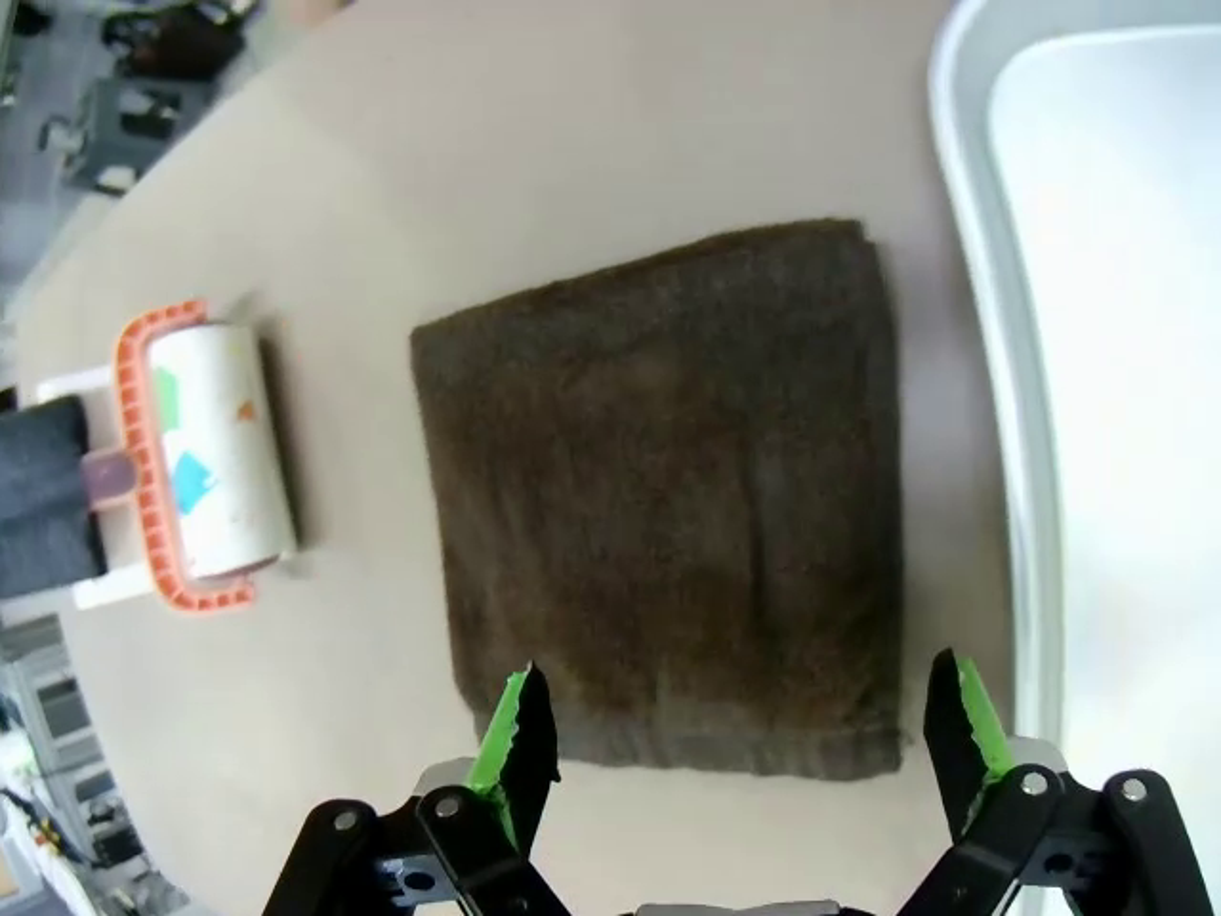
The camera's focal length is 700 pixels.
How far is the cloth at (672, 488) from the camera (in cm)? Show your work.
Actual span ≈ 16.2 cm
Opposite edges: (641, 260), (711, 769)
Apparent span = √((711 - 641)² + (769 - 260)²) = 514 px
Distance = focal length · actual span / apparent span = 700 · 16.2 / 514 = 22.1 cm
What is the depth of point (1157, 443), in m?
0.15
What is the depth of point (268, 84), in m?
0.28
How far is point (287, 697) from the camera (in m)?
0.34
